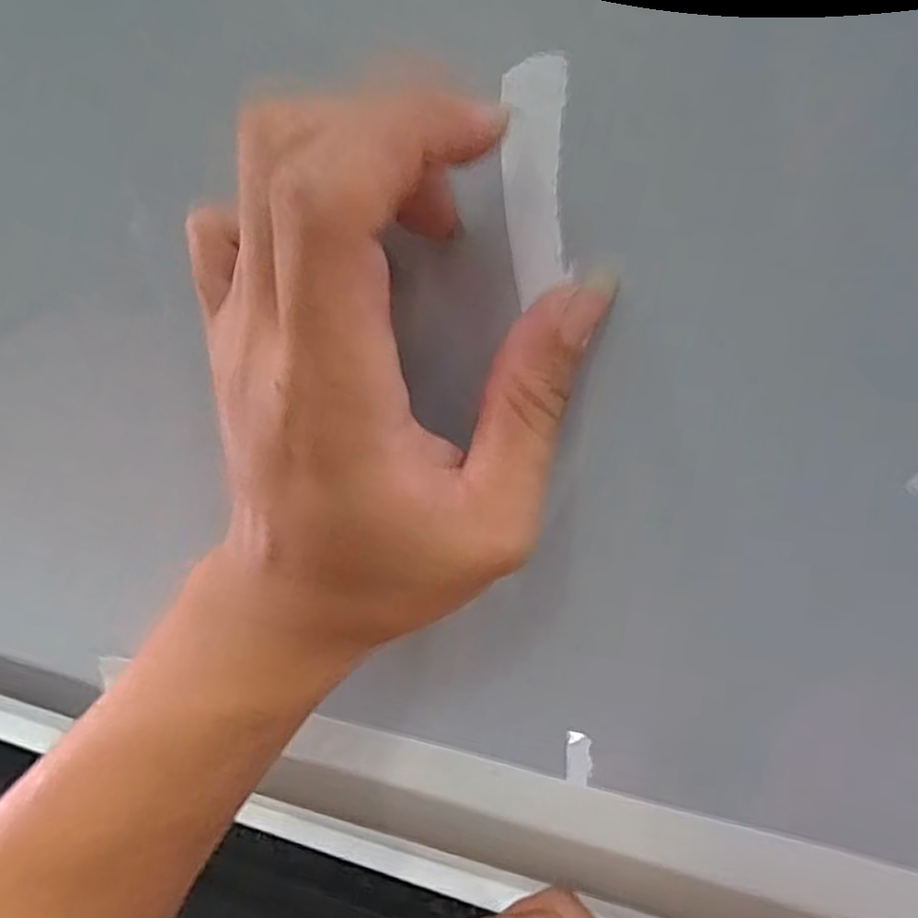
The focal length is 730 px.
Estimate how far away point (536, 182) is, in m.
0.167
